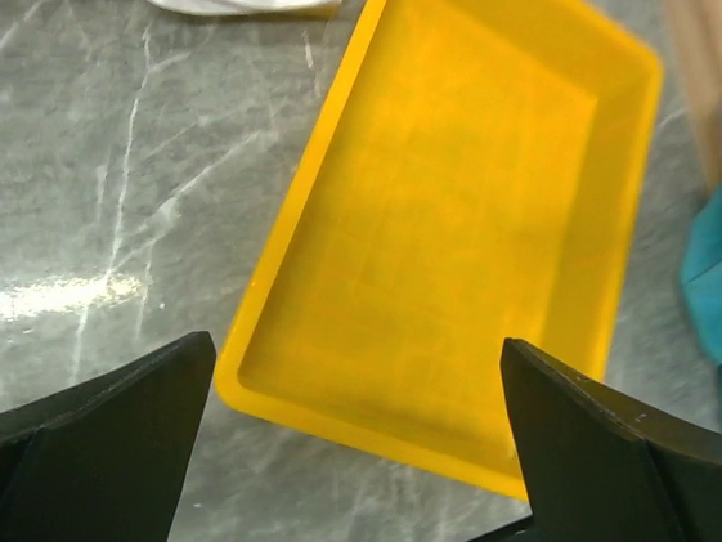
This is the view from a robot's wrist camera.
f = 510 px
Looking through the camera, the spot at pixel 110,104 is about 32 centimetres away.
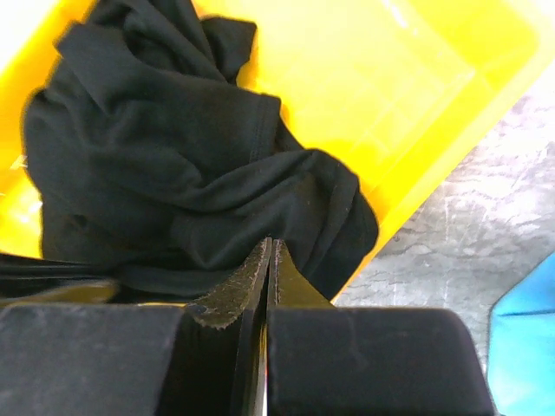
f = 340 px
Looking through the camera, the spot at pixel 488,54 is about 23 centimetres away.
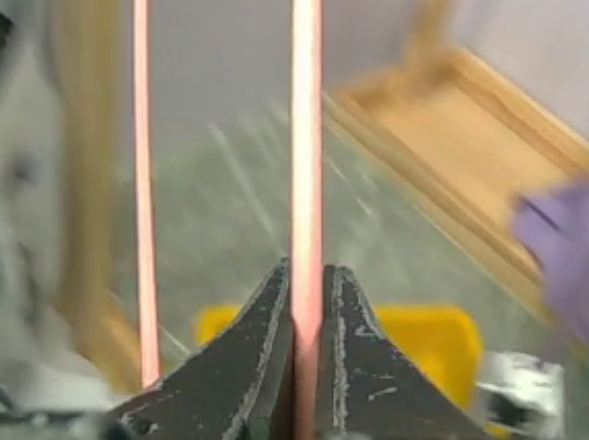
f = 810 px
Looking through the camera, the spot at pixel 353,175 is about 92 centimetres away.
